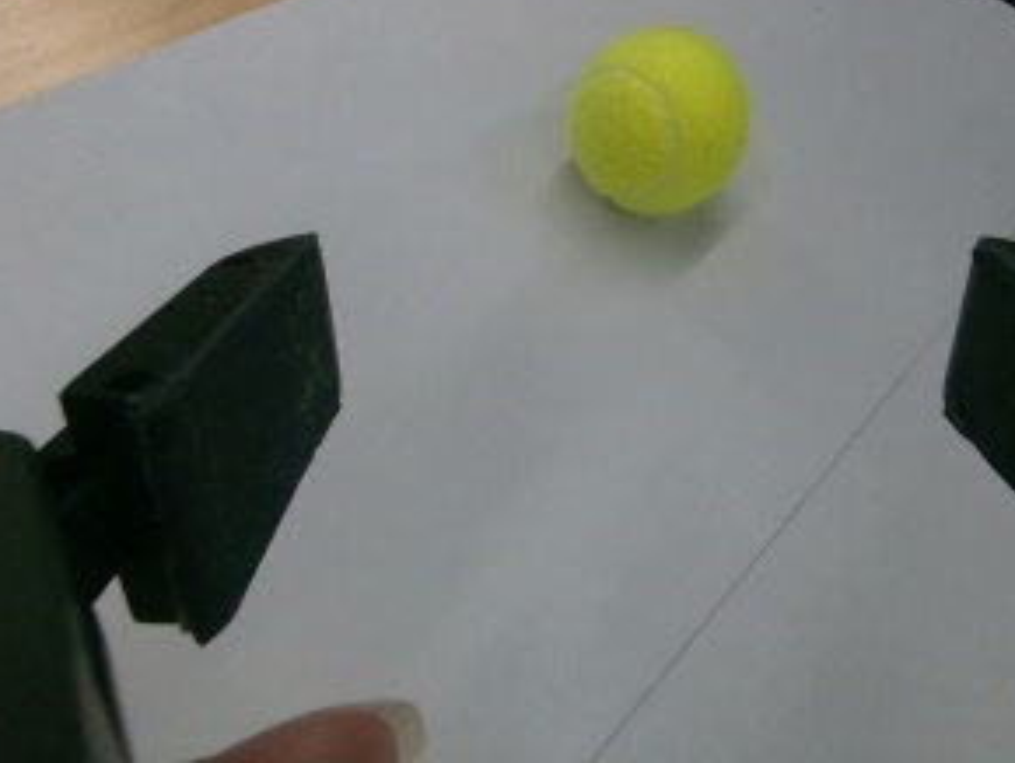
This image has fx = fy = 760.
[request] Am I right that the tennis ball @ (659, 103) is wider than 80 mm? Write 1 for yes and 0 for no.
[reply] 0
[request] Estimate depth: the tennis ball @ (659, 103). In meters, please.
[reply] 0.252 m or so.
